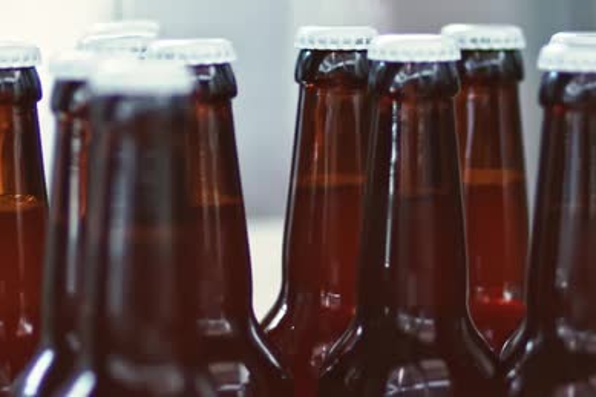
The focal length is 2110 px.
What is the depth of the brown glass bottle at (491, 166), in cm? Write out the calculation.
Endpoints: (466, 24), (499, 350)
True span ≈ 12.3 cm
Span in pixels = √((499 − 466)² + (350 − 24)²) = 328 px
Distance from the camera = focal length × true span / span in pixels = 2110 × 12.3 / 328 = 79.1 cm
